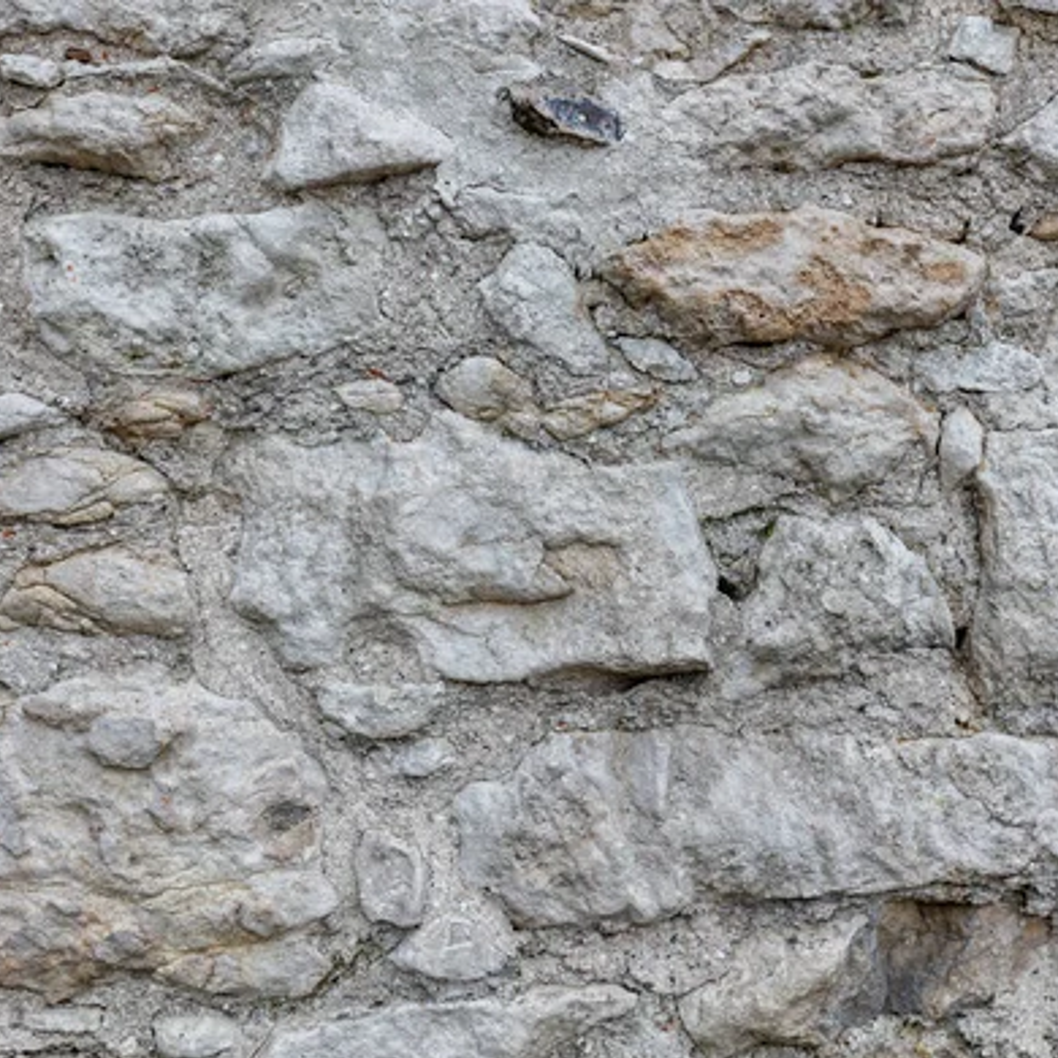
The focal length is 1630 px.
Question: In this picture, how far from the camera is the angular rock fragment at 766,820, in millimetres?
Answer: 1109 mm

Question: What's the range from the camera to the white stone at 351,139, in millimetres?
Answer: 1057 mm

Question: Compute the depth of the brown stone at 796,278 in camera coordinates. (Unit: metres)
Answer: 1.093 m

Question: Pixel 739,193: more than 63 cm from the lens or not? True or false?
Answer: True

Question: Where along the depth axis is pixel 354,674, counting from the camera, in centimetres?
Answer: 108.6 cm

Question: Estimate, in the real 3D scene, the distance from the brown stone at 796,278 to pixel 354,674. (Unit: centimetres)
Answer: 39.7 cm

